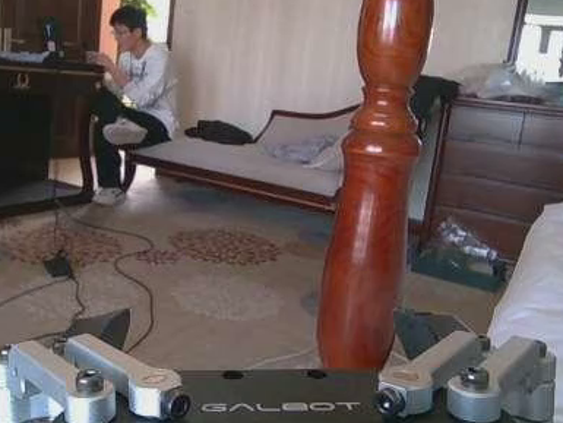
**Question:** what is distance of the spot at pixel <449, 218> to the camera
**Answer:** 3.18 m

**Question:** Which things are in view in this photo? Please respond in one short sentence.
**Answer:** The view includes a seated person, a desk, a chaise longue, a turned wooden post, a chest of drawers, a patterned carpet, cables, part of a bed and a robotic gripper.

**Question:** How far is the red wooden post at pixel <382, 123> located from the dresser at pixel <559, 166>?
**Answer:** 2.59 m

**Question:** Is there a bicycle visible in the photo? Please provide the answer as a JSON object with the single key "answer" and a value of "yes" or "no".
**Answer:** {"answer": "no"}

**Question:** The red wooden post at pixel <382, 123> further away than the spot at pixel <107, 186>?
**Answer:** no

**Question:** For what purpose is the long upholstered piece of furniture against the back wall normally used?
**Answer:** Sitting or reclining

